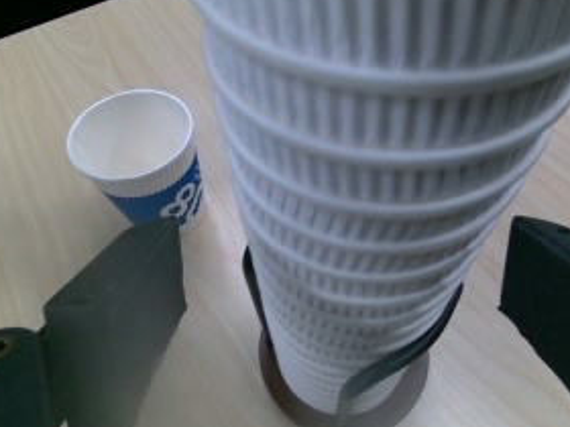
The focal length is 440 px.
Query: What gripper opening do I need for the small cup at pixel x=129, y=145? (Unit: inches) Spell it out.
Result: Four inches
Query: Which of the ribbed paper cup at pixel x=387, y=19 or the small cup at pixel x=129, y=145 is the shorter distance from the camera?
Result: The ribbed paper cup
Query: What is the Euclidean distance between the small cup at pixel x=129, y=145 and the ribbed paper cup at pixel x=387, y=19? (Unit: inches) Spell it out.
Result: Eleven inches
